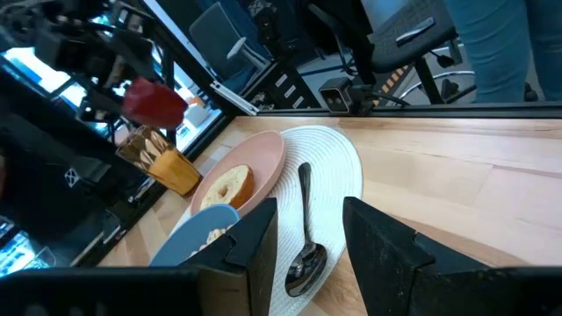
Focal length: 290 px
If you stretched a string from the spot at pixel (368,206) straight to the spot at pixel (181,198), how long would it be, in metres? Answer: 0.609 metres
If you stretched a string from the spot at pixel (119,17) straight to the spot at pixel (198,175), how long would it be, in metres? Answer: 0.352 metres
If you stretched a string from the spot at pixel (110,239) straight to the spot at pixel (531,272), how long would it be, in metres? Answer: 0.806 metres
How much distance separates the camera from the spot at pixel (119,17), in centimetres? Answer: 36.5 centimetres
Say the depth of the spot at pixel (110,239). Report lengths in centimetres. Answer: 68.1 centimetres
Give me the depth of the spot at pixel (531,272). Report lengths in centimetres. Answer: 3.5 centimetres
